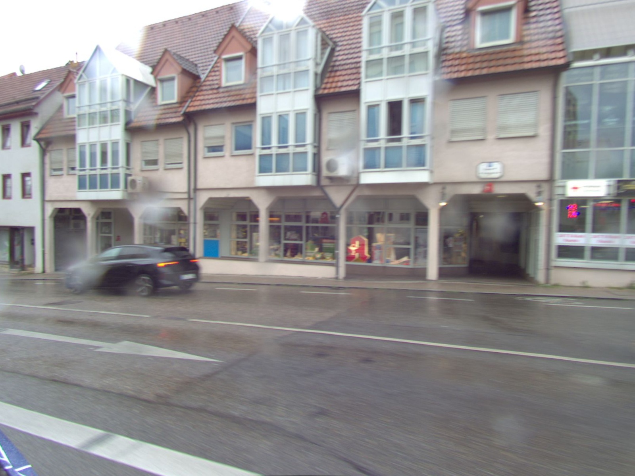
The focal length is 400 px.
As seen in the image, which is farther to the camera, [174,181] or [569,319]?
[174,181]

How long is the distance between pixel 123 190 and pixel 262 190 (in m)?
6.93

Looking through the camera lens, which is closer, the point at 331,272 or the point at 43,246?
the point at 331,272

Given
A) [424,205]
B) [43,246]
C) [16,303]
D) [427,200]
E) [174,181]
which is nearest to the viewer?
[16,303]

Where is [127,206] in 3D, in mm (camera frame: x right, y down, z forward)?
(-8930, -1452, 18299)

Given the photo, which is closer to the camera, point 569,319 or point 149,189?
point 569,319

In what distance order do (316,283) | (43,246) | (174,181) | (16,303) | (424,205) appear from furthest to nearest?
(43,246), (174,181), (424,205), (316,283), (16,303)

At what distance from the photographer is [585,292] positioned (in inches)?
406

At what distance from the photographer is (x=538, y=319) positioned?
12.1m

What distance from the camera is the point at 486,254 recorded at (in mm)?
26547

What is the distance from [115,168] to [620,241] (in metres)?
18.9

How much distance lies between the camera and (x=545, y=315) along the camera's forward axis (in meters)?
12.0

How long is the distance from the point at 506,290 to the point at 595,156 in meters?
4.54

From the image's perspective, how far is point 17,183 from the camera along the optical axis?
70.5 feet

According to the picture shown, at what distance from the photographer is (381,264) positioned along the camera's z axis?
52.6ft

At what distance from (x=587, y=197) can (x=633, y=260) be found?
6.77 ft

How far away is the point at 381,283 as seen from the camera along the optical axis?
42.9 feet

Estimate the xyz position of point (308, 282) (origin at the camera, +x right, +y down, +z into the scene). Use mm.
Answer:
(-321, 1506, 13788)

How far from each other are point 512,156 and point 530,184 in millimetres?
959

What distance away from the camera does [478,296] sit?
10171 mm

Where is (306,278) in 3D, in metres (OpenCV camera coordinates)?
(-0.43, 1.47, 14.78)

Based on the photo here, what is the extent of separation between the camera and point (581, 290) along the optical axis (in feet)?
38.4

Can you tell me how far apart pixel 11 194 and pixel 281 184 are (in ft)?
57.6
